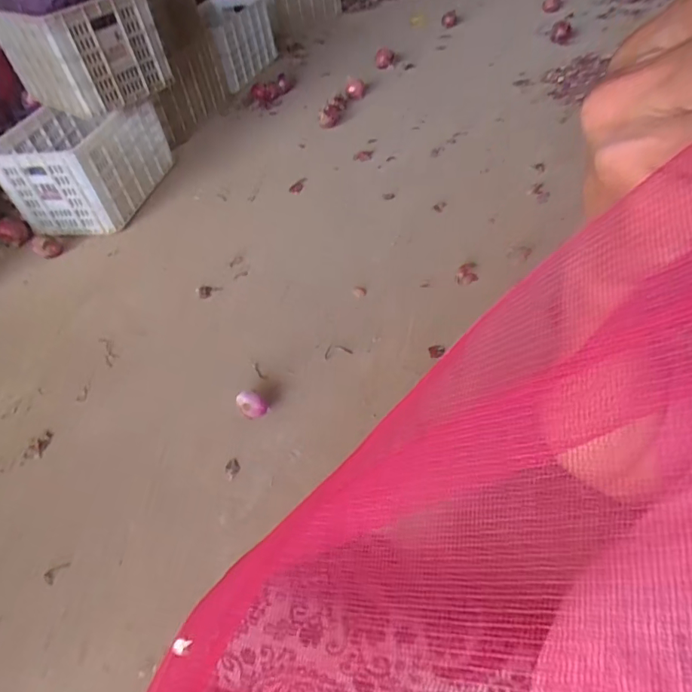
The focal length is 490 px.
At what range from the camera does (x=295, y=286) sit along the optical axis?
1.349m

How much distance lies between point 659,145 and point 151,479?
0.997m

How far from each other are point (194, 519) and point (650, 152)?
92.7 cm

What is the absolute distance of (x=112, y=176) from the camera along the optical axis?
4.965ft

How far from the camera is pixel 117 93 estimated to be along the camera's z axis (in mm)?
1490

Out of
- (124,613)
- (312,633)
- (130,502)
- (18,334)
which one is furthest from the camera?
(18,334)

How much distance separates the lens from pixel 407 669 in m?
0.365

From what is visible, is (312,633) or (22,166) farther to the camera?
(22,166)

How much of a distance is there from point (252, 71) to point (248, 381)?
1716 mm

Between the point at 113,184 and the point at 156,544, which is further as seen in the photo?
the point at 113,184

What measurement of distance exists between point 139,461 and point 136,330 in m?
0.397

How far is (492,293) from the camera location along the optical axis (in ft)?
4.050

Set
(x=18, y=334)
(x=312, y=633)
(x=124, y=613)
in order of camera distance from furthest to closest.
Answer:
1. (x=18, y=334)
2. (x=124, y=613)
3. (x=312, y=633)

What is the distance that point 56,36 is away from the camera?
1331 millimetres

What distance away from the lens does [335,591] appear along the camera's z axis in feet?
1.241

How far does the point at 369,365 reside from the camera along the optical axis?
1096 mm

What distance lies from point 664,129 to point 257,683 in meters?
0.412

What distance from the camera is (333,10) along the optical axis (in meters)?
2.367

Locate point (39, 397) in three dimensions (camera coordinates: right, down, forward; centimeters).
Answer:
(-72.0, 12.1, 113.9)

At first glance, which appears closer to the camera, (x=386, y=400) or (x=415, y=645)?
(x=415, y=645)

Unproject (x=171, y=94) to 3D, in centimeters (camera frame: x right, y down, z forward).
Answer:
(-65.2, -94.0, 181.3)

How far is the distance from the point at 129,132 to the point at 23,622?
138.9cm

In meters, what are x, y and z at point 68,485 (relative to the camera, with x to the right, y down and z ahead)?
(-0.565, 0.285, 0.989)
